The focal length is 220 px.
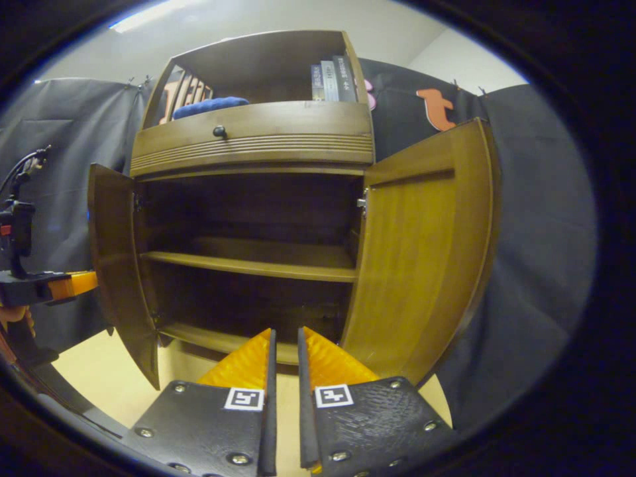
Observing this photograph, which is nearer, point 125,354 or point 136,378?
point 136,378

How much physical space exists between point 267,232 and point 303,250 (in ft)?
0.562

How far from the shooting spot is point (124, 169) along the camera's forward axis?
0.584 m

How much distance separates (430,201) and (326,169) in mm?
224

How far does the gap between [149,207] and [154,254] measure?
138 mm

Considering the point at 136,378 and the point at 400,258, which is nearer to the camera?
the point at 400,258

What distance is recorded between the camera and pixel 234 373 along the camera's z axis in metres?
0.078

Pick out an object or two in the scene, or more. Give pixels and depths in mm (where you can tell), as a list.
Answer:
- pale wooden floor [95, 371]
- wooden shoe cabinet [254, 142]: 331 mm
- blue cloth [211, 106]: 338 mm
- dark knob [219, 131]: 311 mm

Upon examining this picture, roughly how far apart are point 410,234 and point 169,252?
0.508m

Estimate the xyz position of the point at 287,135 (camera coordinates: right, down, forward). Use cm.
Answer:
(-4.7, -20.6, 32.9)

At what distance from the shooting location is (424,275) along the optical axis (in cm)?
15.9

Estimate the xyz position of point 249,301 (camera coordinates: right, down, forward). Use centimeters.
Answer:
(-24.9, 26.8, 72.4)

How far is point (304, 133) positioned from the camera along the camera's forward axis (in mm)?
328

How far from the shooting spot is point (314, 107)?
12.79 inches

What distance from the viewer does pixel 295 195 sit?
62.6 centimetres

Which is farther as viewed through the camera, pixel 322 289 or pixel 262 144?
pixel 322 289

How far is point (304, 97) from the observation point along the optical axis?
0.637 metres

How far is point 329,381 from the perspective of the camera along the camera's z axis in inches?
3.06
